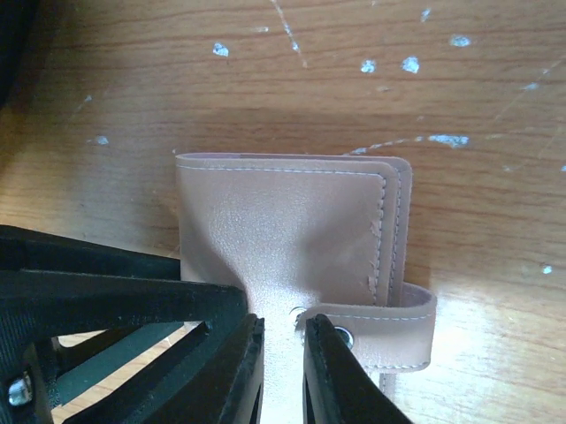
Please compute the straight-line distance between the spot at pixel (238, 145) and the spot at pixel (475, 270). [centimeters] Digits only.

9.0

Does the camera see the spot at pixel (16, 91) from a shorter distance than the spot at pixel (343, 307)? Return a boolean.

false

How far from the camera would you say the spot at pixel (475, 270) is? [centimeters] Digits only.

10.8

What is the distance between the camera and the spot at pixel (445, 215)? [centimeters] Digits only.

10.7

how far is the spot at pixel (16, 91) from the spot at pixel (95, 81) in real life
[centimeters] Digits only.

5.1

Report the depth value at the spot at pixel (238, 145). [centimeters] Digits only.

12.7

What depth does the camera see the spot at pixel (475, 279) at? [centimeters] Digits only.

10.8

How far does the spot at pixel (95, 81) lie from the point of view of this shot? [centimeters] Digits only.

14.4

